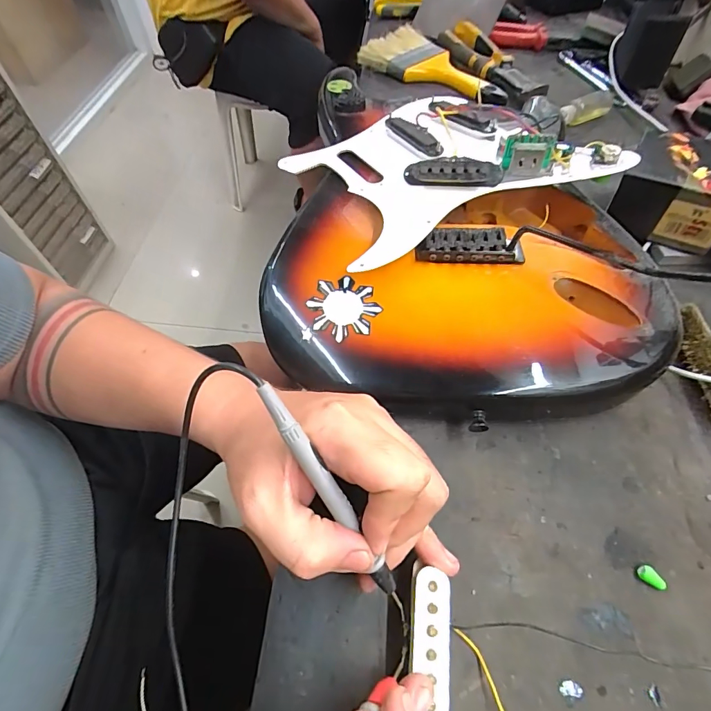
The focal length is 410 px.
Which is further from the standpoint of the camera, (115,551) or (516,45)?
(516,45)

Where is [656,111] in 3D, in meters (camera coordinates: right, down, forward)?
(0.401, -0.325, 0.544)

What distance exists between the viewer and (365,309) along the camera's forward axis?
0.978 ft

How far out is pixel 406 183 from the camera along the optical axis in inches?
14.19

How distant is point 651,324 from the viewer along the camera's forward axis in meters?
0.29

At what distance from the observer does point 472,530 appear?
25.8cm

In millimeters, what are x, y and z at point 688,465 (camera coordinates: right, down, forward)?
(231, 76, 282)

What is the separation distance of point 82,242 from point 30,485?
49.97 inches

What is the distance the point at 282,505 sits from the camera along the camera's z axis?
0.19 meters

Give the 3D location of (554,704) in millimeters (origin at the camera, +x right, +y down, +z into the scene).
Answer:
(103, 181, 212)

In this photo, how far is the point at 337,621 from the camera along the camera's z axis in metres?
0.23

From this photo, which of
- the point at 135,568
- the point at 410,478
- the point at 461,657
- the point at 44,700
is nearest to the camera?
the point at 410,478

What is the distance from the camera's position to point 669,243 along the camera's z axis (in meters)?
0.38

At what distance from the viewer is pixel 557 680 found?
21.7cm

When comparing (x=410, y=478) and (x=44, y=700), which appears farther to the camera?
(x=44, y=700)

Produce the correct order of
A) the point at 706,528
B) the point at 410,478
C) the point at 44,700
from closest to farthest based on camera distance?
the point at 410,478 → the point at 706,528 → the point at 44,700

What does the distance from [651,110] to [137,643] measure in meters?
0.86

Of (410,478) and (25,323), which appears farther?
(25,323)

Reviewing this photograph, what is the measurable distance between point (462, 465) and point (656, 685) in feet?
0.48

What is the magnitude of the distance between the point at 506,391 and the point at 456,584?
4.80 inches

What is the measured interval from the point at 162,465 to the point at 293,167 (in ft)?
1.16

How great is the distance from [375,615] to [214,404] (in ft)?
0.51

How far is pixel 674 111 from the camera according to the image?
21.14 inches
